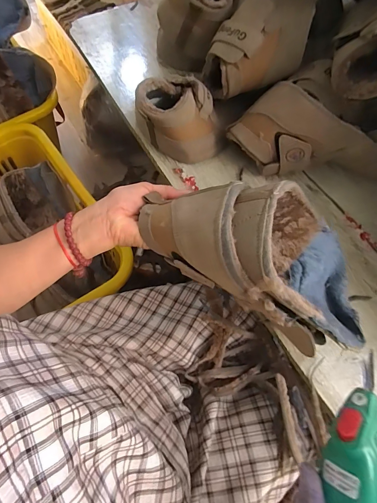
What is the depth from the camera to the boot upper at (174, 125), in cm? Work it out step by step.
Edge pixels: (136, 112), (215, 112)
Physical size across the view ≈ 12.9 cm
Apparent size = 215 − 136 = 79 px
Focal length ≈ 320 px
Depth = focal length × physical size ÷ apparent size = 320 × 12.9 ÷ 79 = 52.3 cm
